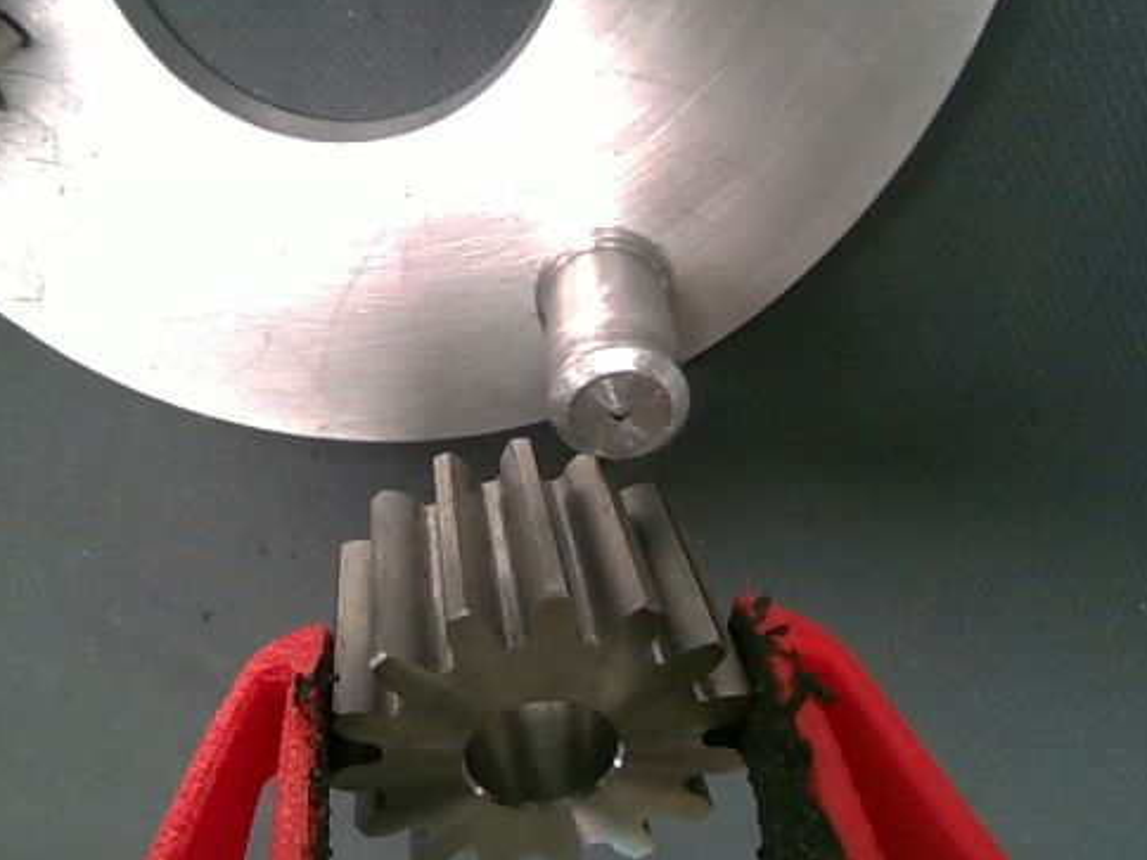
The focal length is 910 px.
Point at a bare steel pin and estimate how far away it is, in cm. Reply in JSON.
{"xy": [617, 344], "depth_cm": 9.3}
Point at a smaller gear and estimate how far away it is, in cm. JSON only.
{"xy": [534, 695], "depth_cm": 8.4}
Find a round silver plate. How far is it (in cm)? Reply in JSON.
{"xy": [399, 304], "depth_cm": 11.6}
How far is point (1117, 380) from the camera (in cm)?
12.4
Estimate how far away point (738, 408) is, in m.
0.129
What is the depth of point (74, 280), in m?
0.116
